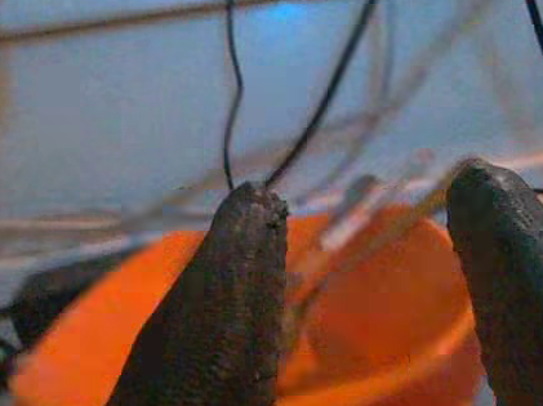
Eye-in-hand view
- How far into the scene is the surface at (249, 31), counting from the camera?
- approximately 0.366 m
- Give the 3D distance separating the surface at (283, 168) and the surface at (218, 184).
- approximately 0.050 m
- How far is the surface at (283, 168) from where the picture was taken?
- approximately 0.387 m
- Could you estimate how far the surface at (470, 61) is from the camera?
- approximately 0.380 m
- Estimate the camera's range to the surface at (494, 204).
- approximately 0.080 m
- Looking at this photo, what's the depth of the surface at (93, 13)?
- approximately 0.355 m
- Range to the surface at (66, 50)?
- approximately 0.368 m
